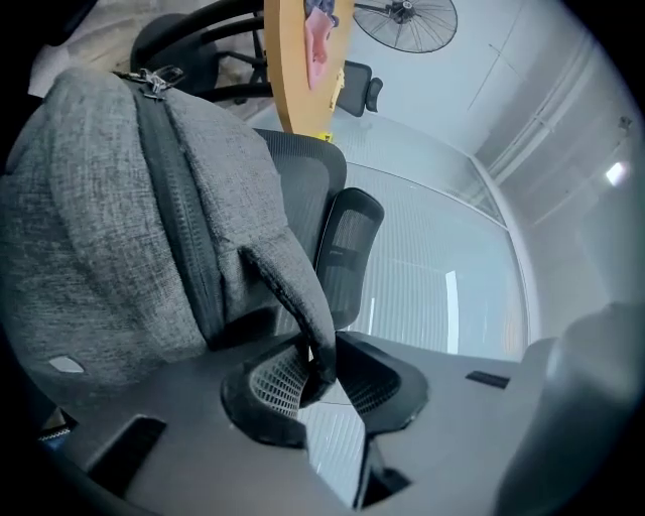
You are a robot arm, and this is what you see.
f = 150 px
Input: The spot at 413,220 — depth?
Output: 26.5in
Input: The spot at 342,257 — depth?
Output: 14.9in
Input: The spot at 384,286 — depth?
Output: 21.3in
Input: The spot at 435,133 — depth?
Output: 45.9in
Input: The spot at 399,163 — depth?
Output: 32.9in
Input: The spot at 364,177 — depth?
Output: 29.1in
